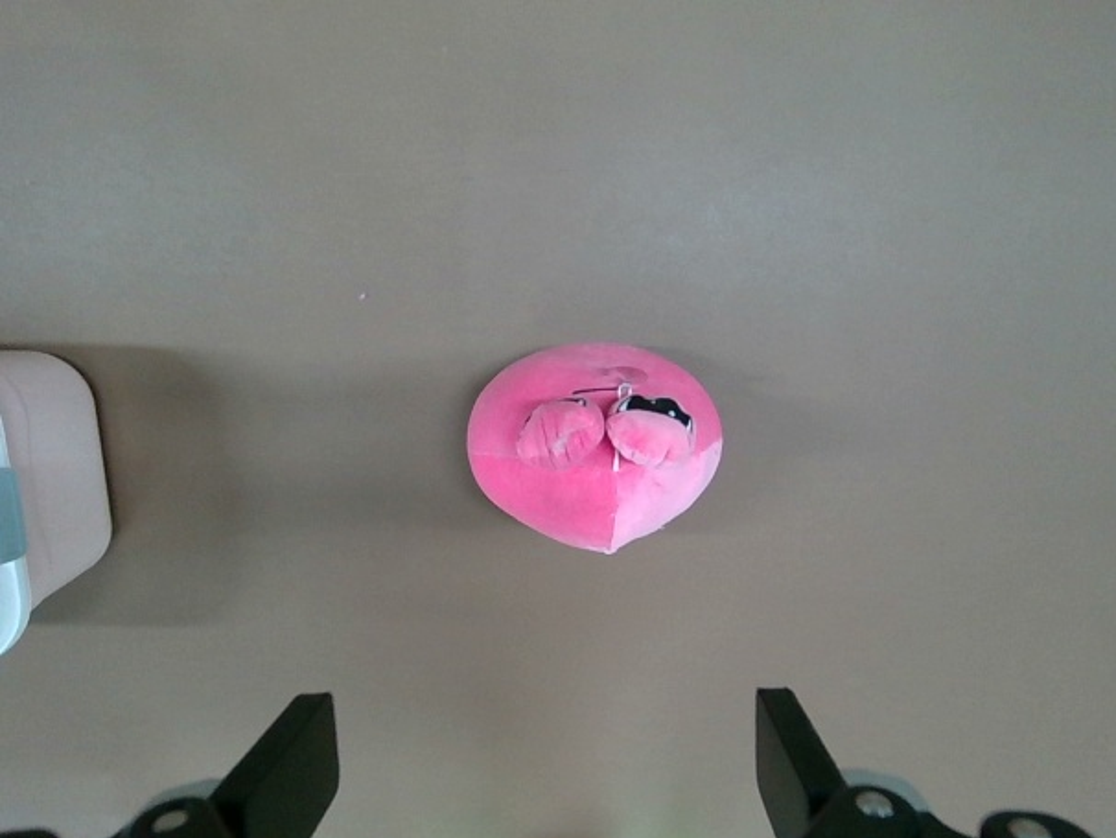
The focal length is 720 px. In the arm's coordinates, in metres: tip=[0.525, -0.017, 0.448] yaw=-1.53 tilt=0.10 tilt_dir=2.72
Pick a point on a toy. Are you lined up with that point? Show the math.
Toy: pixel (592, 437)
Spot straight below the gripper: (590, 451)
Error right in the image ≈ 0.000 m
Error up in the image ≈ 0.010 m
Image right, in the arm's axes = (cos(yaw), sin(yaw)) = (cos(-1.53), sin(-1.53)) = (0.041, -0.999)
Image up, in the arm's axes = (-sin(yaw), cos(yaw)) = (0.999, 0.041)
Move = error right * image right + error up * image up = 0.000 * (0.041, -0.999) + 0.010 * (0.999, 0.041) = (0.010, 0.000) m
New position = tip + move = (0.525, -0.017) + (0.010, 0.000) = (0.535, -0.017) m
Distance to move = sqrt(0.010^2 + 0.000^2) = 0.010 m
Lined up (within 0.02 m)? 0.010 < 0.02, so yes
